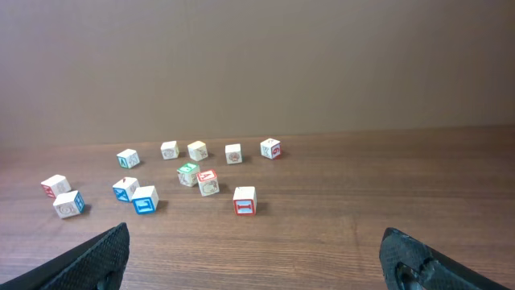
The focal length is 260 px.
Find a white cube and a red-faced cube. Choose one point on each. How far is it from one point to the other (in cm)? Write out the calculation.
White cube: at (127, 156), depth ≈ 54.8 cm
Red-faced cube: at (244, 200), depth ≈ 37.4 cm
Difference across the image ≈ 25.9 cm
Depth difference = 54.8 − 37.4 = 17.4 cm
Total distance = √(difference across the image² + depth difference²) = √(25.9² + 17.4²) = 31.2 cm
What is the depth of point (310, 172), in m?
0.469
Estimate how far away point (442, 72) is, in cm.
52.9
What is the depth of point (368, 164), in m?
0.471
